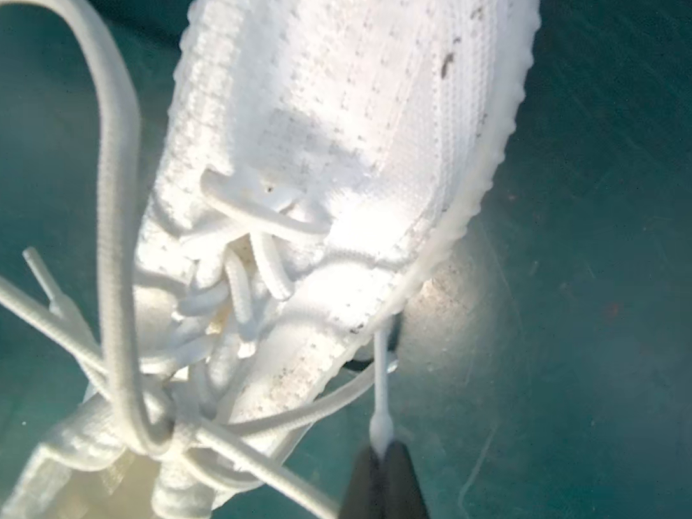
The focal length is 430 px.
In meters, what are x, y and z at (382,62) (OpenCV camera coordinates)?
(0.009, -0.043, 0.097)

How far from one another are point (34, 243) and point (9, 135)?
42mm

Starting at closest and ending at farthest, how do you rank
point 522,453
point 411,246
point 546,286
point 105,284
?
point 105,284
point 411,246
point 546,286
point 522,453

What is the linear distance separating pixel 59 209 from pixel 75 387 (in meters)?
0.096

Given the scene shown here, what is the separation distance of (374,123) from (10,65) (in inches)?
5.08

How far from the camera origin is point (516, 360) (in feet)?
0.534

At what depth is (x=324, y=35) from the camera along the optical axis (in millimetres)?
98

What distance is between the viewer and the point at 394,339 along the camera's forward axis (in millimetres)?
170

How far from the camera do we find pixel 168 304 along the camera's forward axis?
11.1cm

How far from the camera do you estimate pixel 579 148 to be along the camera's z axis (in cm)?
12.1

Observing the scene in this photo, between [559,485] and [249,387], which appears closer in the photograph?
[249,387]

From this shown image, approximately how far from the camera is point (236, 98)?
0.095 meters

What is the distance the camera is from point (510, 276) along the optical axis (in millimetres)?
146

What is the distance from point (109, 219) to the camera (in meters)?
0.082

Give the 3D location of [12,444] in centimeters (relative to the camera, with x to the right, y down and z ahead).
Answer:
(-18.5, 9.6, 26.1)

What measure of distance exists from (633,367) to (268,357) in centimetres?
13.1

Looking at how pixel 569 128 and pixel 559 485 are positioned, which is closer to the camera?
pixel 569 128

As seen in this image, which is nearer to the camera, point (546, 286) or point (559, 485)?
point (546, 286)

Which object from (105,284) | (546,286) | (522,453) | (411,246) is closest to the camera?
(105,284)

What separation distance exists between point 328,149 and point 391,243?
2.9 centimetres

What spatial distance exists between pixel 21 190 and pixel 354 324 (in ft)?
0.453

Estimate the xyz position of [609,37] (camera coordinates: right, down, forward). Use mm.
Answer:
(71, -56, 106)

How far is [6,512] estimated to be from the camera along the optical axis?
126 mm
